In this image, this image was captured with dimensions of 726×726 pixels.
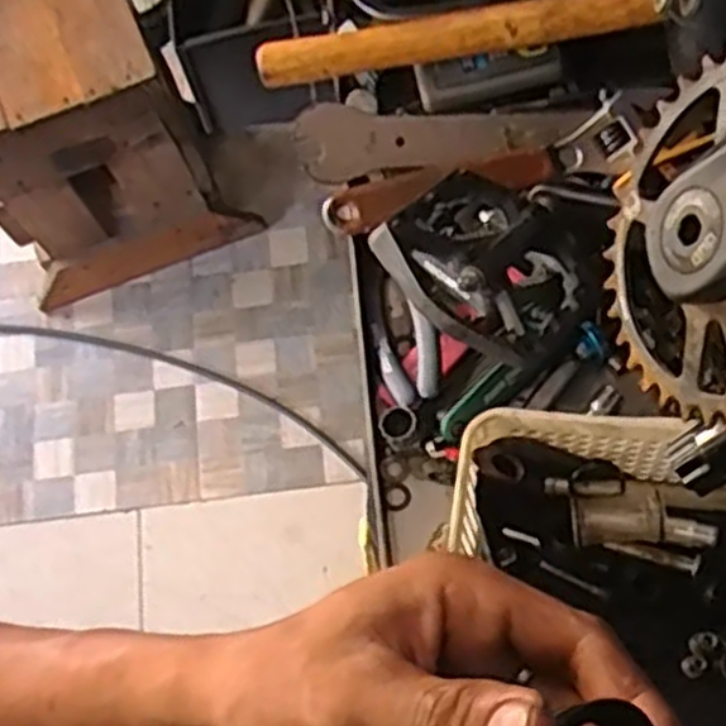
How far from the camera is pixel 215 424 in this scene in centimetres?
156.8

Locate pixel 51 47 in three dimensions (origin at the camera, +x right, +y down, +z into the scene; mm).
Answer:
(-394, -397, 1369)

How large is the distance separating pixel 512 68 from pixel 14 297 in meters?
1.24

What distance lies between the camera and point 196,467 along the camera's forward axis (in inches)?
60.12

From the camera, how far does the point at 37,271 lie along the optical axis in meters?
1.70

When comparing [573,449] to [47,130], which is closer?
[573,449]

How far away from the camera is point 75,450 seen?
5.206 feet

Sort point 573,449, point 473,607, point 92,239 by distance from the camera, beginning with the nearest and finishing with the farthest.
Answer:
point 473,607 → point 573,449 → point 92,239

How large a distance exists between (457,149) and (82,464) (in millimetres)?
1108

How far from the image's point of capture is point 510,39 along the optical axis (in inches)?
25.41

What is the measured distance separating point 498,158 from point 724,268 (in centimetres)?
32.7

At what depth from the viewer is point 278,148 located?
176.2 cm

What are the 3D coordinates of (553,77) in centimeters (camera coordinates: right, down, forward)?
(13.2, -19.0, 66.9)

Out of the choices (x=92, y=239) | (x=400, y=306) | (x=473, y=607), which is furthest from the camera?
(x=92, y=239)

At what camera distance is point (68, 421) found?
160.8cm

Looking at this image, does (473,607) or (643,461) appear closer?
(473,607)

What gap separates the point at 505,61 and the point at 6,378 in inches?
47.74

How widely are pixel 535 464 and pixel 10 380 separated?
128.3cm

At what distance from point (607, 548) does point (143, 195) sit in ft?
3.88

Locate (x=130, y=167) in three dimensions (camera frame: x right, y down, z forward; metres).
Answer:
(-0.328, -0.273, 1.492)

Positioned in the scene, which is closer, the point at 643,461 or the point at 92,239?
the point at 643,461

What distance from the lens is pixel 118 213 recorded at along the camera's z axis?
5.961 ft

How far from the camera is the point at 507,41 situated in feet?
2.12
